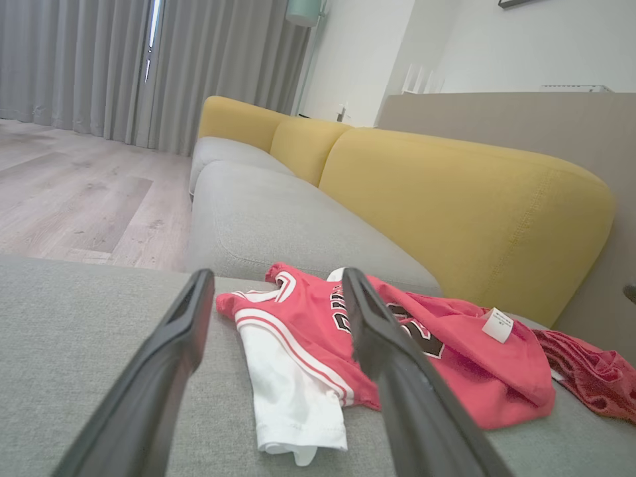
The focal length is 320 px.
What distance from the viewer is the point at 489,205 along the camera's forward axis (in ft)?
2.635

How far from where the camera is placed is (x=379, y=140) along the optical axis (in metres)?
1.330

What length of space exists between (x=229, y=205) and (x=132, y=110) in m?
2.939

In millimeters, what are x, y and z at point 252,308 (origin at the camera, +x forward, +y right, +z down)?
(277, -58, 61)

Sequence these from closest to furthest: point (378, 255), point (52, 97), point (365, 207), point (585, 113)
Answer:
point (378, 255) < point (585, 113) < point (365, 207) < point (52, 97)

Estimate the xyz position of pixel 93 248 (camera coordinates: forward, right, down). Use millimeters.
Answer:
(1056, -794, 35)

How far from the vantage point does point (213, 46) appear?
3.088 m

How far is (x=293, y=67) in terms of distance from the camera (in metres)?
3.422

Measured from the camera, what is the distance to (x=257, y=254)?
2.022ft

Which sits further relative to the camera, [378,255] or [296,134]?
[296,134]

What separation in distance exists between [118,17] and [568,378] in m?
3.794

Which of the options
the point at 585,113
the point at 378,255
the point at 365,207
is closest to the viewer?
the point at 378,255

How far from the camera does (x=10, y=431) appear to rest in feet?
0.497

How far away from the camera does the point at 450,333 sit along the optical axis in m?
0.352

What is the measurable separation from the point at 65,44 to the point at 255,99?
1785mm

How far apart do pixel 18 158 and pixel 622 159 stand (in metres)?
2.665

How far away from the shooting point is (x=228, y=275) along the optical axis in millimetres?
596

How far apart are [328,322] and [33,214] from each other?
140.9 centimetres

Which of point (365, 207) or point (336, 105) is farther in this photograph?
point (336, 105)

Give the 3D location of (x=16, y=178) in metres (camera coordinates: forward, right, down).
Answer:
(1.421, -1.499, -0.307)

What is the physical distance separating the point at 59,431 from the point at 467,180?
0.921 meters

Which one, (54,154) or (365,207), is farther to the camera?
(54,154)

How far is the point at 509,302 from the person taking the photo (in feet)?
2.604
